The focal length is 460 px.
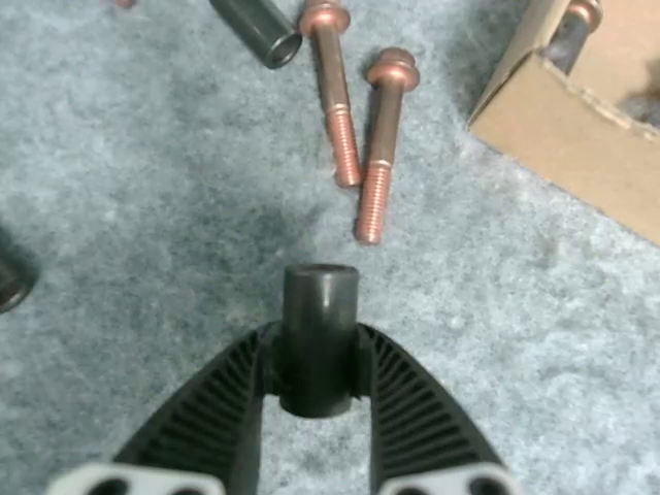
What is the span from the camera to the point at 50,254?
0.146 m

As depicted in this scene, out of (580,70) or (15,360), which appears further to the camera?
(580,70)

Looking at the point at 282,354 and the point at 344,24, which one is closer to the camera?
the point at 282,354

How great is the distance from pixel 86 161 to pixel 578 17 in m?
0.193

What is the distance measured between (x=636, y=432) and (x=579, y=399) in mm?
24

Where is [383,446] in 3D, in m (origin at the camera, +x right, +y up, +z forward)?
(0.007, -0.035, 0.083)

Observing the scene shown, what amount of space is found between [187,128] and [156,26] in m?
0.043

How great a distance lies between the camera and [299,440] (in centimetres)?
14.4

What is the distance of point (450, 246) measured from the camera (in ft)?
0.555

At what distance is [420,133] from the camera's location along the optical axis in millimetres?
180

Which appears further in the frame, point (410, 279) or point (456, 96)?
point (456, 96)

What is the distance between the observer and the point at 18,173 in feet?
0.493

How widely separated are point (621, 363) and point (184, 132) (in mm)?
176

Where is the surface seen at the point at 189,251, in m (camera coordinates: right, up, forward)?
(-0.050, -0.001, 0.153)

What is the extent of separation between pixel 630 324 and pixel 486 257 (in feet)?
0.195

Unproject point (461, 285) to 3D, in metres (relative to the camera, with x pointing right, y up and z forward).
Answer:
(0.042, -0.013, 0.166)

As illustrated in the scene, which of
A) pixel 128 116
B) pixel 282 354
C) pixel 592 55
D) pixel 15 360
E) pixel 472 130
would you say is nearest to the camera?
pixel 282 354

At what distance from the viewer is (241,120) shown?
0.553 ft

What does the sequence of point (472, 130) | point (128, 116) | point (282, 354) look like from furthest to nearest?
point (472, 130)
point (128, 116)
point (282, 354)

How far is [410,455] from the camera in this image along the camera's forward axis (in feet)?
0.266

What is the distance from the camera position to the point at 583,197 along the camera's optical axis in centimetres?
18.3

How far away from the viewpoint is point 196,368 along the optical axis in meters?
0.144

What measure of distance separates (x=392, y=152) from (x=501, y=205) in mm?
47
